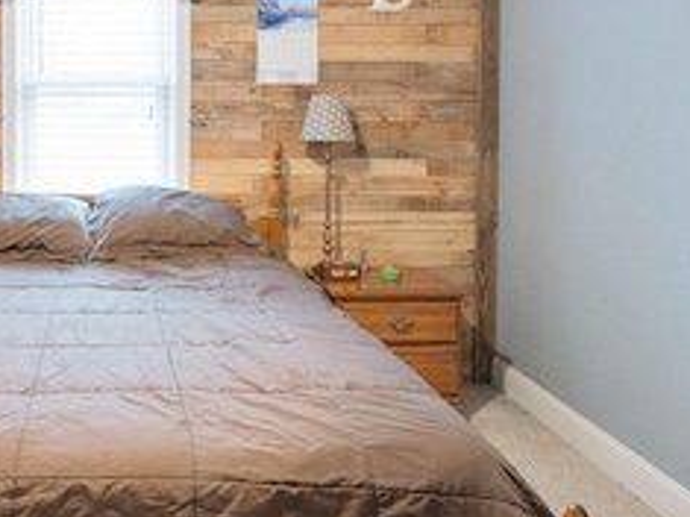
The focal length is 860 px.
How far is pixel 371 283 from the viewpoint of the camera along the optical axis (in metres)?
3.65

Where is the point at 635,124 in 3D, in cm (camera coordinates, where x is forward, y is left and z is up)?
(317, -92, 47)

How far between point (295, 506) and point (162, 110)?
2413mm

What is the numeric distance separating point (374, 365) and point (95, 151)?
6.47 ft

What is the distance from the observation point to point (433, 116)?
13.2 feet

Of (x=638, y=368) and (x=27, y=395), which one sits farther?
(x=638, y=368)

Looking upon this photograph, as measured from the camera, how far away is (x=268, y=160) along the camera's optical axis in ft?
12.6

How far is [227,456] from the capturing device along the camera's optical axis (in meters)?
1.64

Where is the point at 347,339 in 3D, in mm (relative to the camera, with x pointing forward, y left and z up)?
(2372, 13, -200)

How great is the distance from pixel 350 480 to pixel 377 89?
2.51 m

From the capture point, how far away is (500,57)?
4020 mm

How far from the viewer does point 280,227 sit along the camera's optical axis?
380 centimetres

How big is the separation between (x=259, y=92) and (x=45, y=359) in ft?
6.76

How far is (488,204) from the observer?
4140mm

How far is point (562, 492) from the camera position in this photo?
3.23 metres

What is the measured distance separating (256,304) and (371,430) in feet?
3.07

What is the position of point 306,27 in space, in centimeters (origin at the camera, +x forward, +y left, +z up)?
(375, 17, 101)

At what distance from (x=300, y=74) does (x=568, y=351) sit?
1490 millimetres

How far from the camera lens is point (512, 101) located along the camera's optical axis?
396 centimetres
